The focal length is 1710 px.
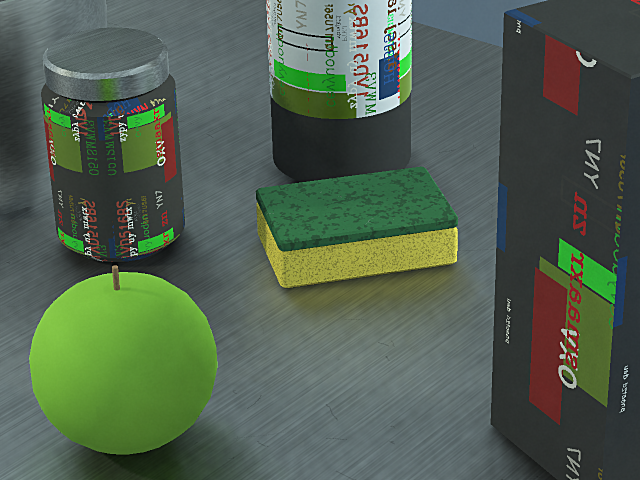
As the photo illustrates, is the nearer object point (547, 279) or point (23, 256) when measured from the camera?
point (547, 279)

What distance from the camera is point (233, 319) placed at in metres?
0.796

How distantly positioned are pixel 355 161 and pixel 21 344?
0.708 feet

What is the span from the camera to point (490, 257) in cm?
84.1

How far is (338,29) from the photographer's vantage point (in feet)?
2.836

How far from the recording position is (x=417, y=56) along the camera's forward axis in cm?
105.8

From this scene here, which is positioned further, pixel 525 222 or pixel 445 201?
pixel 445 201

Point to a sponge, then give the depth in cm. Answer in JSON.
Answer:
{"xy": [356, 226], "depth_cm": 81.6}

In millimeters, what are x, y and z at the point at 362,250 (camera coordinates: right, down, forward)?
(20, 5, 817)

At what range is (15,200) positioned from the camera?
2.924 ft

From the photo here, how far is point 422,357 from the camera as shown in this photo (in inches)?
30.11

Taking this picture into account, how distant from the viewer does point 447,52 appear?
3.484 feet

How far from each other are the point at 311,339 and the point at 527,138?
0.606 feet

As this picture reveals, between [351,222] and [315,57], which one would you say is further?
[315,57]

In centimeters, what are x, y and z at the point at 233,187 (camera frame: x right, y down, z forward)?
(-4.6, -2.8, 91.1)

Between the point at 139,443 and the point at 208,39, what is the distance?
457mm

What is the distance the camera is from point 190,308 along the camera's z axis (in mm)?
692

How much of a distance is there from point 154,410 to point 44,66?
21.3 centimetres
